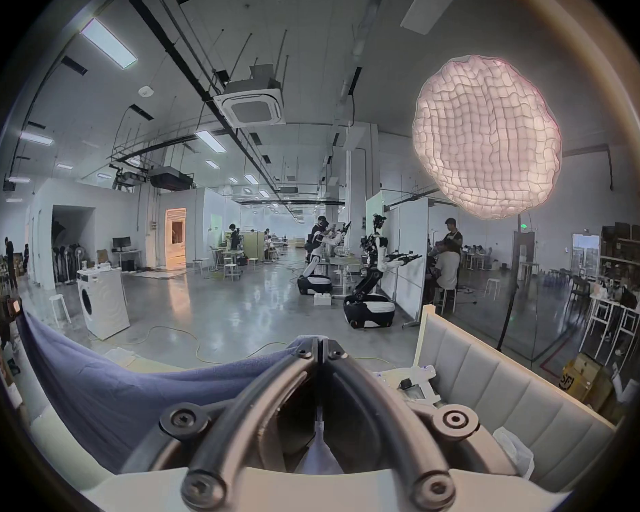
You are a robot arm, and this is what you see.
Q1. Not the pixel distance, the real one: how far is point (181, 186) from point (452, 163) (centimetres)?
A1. 769.8 cm.

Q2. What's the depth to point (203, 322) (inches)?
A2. 96.6 in.

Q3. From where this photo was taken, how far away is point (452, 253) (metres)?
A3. 2.820 m.

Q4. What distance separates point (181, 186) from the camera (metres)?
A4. 5.538 m.

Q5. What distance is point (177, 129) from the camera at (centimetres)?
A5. 434.6 cm.

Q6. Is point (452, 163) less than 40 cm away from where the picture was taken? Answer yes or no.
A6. No.

